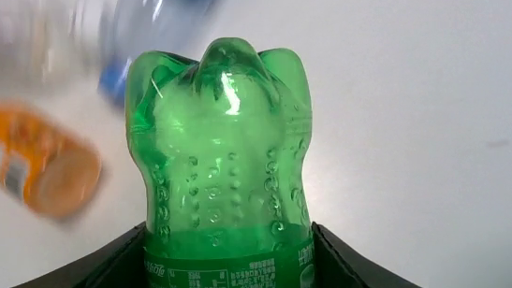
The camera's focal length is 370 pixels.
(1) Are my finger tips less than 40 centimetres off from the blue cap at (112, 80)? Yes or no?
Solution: yes
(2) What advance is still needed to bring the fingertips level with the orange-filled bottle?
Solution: 8.7 centimetres
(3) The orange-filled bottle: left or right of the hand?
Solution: left
